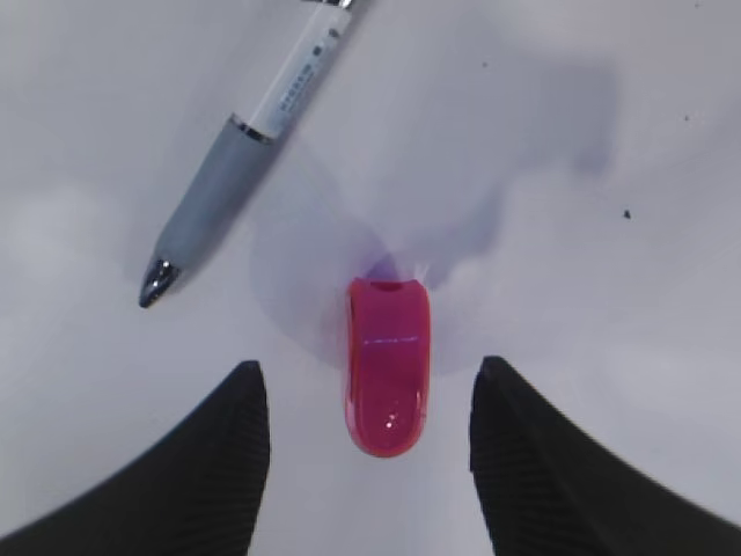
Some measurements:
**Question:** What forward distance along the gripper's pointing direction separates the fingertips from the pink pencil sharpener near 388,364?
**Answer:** 0.3 in

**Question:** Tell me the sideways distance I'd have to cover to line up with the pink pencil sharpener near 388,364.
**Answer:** 0.2 in to the right

